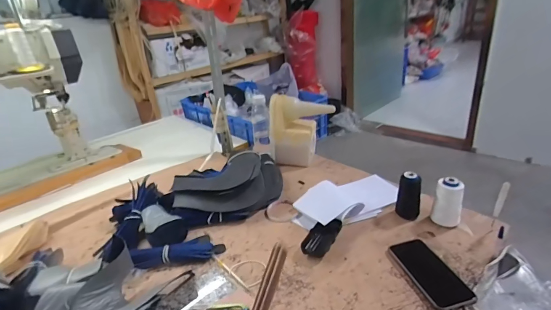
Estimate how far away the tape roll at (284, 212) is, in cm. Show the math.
Edges: (265, 216), (299, 212)
Actual span ≈ 8.5 cm
Span in pixels = √((299 − 265)² + (216 − 212)²) = 34 px
Focal length ≈ 320 px
Distance from the camera = focal length × actual span / span in pixels = 320 × 8.5 / 34 = 80.0 cm
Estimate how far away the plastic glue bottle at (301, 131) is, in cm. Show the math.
Edges: (295, 97), (295, 166)
Actual span ≈ 20.9 cm
Span in pixels = 166 − 97 = 69 px
Distance from the camera = focal length × actual span / span in pixels = 320 × 20.9 / 69 = 96.9 cm
